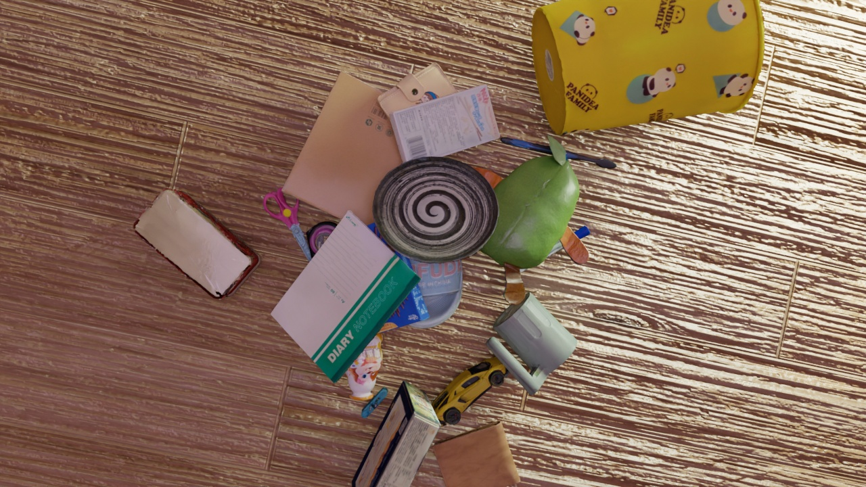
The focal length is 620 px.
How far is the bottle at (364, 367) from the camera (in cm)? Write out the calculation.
Edge pixels: (377, 334), (359, 400)
Actual size across the view ≈ 10.4 cm
Apparent size = √((377 - 359)² + (400 - 334)²) = 68 px
Depth = focal length · actual size / apparent size = 620 · 10.4 / 68 = 94.8 cm
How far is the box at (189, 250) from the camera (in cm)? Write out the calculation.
Edge pixels: (151, 204), (243, 280)
Actual size across the view ≈ 17.5 cm
Apparent size = √((243 - 151)² + (280 - 204)²) = 119 px
Depth = focal length · actual size / apparent size = 620 · 17.5 / 119 = 91.2 cm
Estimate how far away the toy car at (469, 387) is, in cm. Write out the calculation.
Edge pixels: (437, 418), (500, 362)
Actual size across the view ≈ 12.8 cm
Apparent size = √((500 - 437)² + (418 - 362)²) = 84 px
Depth = focal length · actual size / apparent size = 620 · 12.8 / 84 = 94.5 cm
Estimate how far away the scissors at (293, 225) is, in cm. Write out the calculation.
Edge pixels: (262, 198), (312, 255)
Actual size across the view ≈ 11.5 cm
Apparent size = √((312 - 262)² + (255 - 198)²) = 76 px
Depth = focal length · actual size / apparent size = 620 · 11.5 / 76 = 93.8 cm
